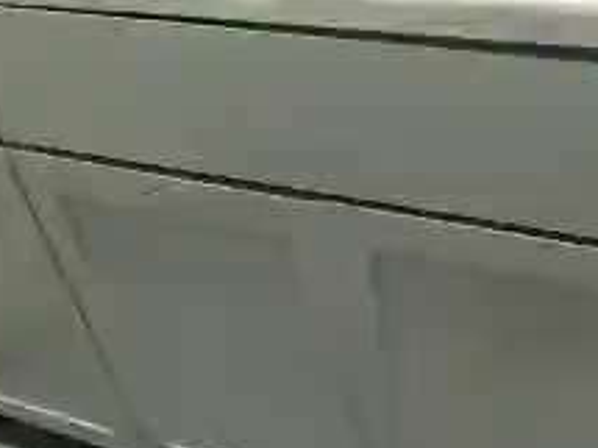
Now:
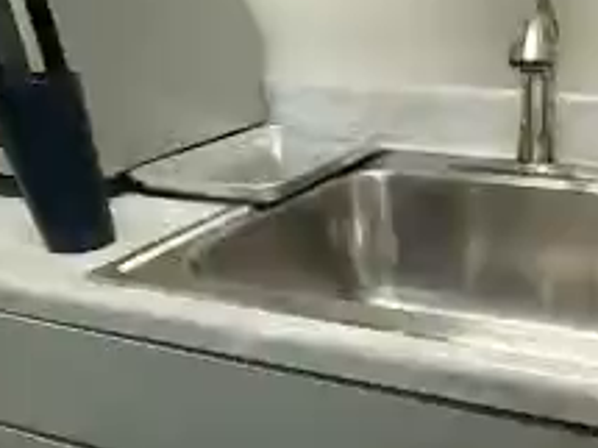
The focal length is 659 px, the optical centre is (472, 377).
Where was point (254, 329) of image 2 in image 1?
out of view
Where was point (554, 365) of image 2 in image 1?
out of view
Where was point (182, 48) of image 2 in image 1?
out of view
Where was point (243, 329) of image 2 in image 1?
out of view
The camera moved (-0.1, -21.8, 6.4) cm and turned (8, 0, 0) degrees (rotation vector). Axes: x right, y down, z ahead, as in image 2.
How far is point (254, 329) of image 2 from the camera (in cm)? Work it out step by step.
Match in image 1: out of view, so can't triangulate
Depth by eye: about 54.5 cm
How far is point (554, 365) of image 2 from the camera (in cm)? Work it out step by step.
Match in image 1: out of view, so can't triangulate
Depth by eye: about 48.5 cm
